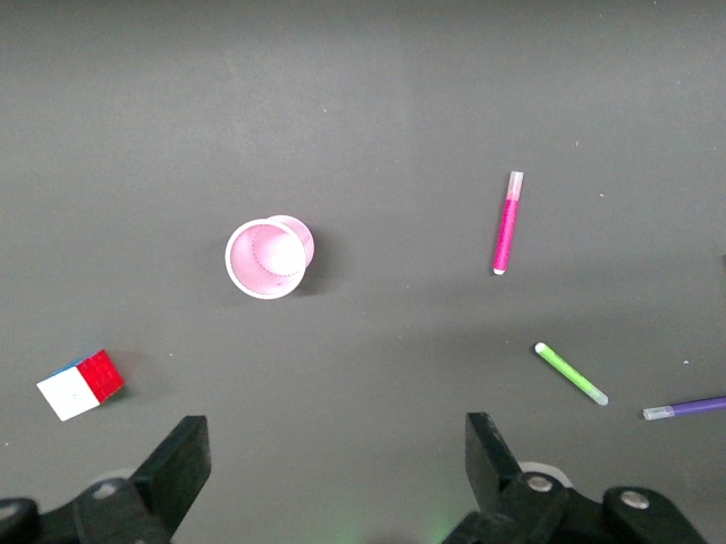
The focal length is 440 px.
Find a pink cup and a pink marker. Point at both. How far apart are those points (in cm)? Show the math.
Pink cup: at (268, 255), depth: about 57.5 cm
Pink marker: at (515, 180), depth: about 55.5 cm
Offset across the image: about 33.0 cm
Depth offset = 57.5 - 55.5 = 2.0 cm
Distance = sqrt(offset across the image^2 + depth offset^2) = sqrt(33.0^2 + 2.0^2) = 33.1 cm
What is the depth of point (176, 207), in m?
0.574
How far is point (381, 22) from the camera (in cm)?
52.4
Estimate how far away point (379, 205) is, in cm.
57.0
